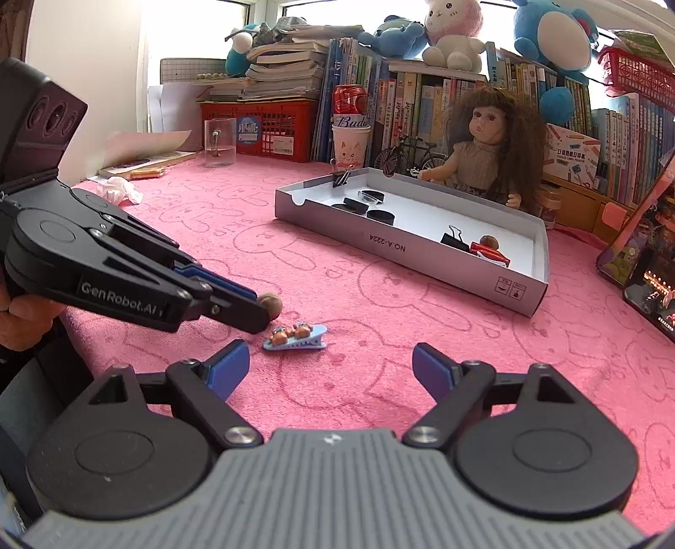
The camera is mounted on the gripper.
Need depth of the point at (393, 278) from the camera. (in cm)

27.6 cm.

Give the depth of the point at (271, 366) relative to the camera. (in cm)

17.8 cm.

Compute the depth of the point at (255, 333) in camera coordinates. (in cm)

19.3 cm.

So how far away from us is the point at (379, 384) in this picture? (in cm)

17.3 cm.

41 cm — is the point at (208, 136) closer than that to the camera?

No.

Report the depth value at the point at (569, 267). (in cm)

33.9 cm.

Checking: how far is the point at (563, 148) from my camera right now? (in cm)

43.3 cm.

Tell me how far it is between the point at (255, 333) and the point at (569, 267). (in cm)

39.8 cm.

